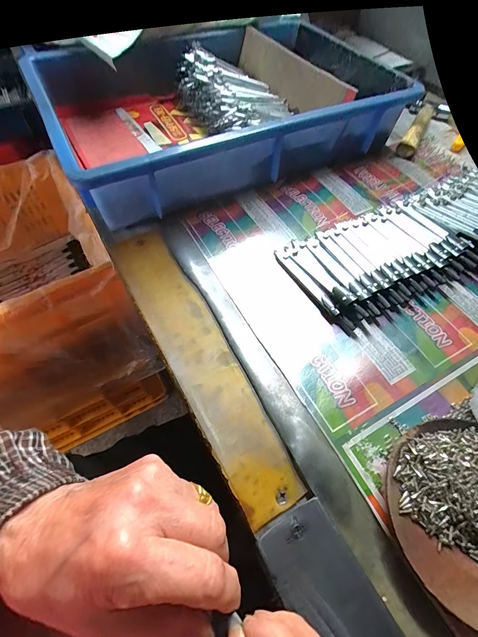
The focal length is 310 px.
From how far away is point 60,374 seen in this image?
580 mm

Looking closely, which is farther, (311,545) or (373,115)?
(373,115)

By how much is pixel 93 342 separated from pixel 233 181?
15.39 inches

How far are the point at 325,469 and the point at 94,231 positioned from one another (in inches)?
20.63

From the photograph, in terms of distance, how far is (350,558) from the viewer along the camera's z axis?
18.6cm

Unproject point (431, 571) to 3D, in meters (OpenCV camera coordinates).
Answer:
(0.113, 0.148, 0.182)

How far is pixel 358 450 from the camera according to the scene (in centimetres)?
22.8

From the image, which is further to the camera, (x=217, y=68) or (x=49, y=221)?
(x=49, y=221)

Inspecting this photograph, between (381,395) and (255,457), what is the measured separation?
0.375 ft

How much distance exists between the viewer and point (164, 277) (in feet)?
1.012

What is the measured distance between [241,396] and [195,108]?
16.55 inches

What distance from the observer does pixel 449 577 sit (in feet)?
0.601

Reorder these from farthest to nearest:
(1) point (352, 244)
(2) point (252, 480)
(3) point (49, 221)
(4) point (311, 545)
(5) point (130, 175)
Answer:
(3) point (49, 221) > (1) point (352, 244) > (5) point (130, 175) > (2) point (252, 480) > (4) point (311, 545)

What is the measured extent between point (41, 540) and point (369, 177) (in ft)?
1.541

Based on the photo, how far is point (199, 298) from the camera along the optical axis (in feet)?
0.969

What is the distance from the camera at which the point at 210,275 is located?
0.311 m

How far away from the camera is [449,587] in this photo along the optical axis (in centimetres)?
17.9

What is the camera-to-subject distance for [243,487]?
0.214 meters

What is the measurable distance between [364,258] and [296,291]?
0.249 ft

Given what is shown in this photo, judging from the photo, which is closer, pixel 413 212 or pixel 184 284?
pixel 184 284

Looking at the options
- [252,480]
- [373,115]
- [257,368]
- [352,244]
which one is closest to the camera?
[252,480]

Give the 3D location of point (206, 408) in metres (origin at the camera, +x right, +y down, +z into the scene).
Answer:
(-0.025, 0.069, 0.239)

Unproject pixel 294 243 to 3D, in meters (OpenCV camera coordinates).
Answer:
(0.060, -0.081, 0.335)
